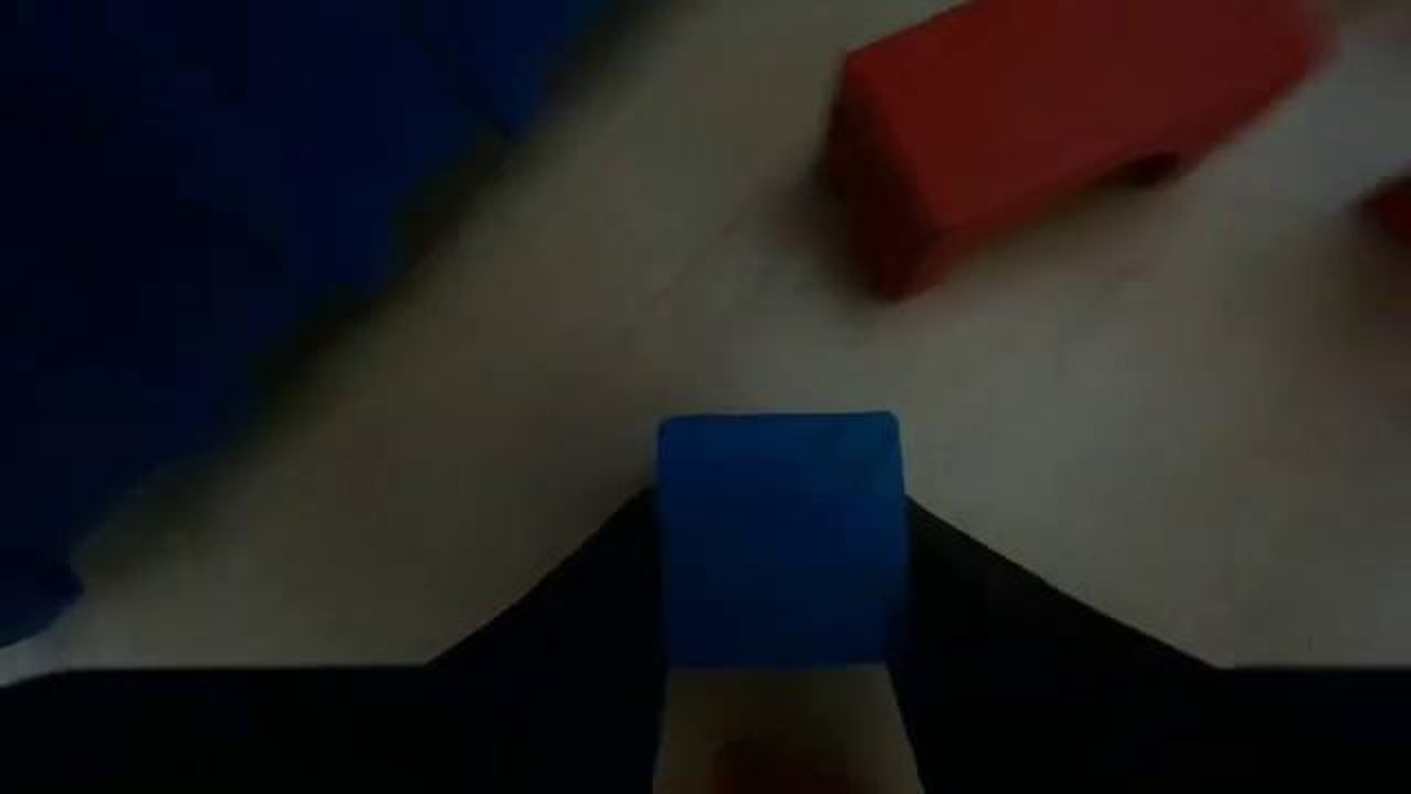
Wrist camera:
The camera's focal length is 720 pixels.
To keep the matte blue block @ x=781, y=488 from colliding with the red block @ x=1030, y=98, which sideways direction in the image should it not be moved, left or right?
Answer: right
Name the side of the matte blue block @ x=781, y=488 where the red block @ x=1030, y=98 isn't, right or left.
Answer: left
